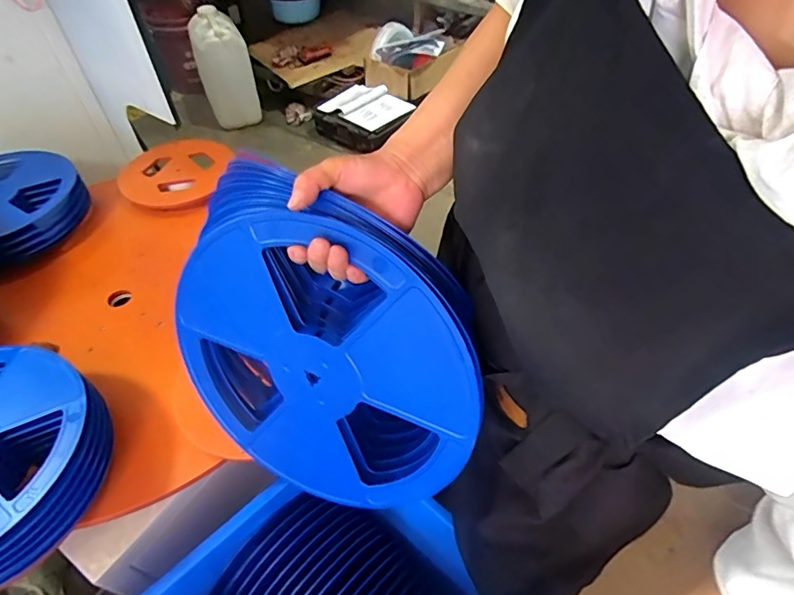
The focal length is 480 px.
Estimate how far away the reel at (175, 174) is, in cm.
118.7
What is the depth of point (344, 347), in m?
0.449
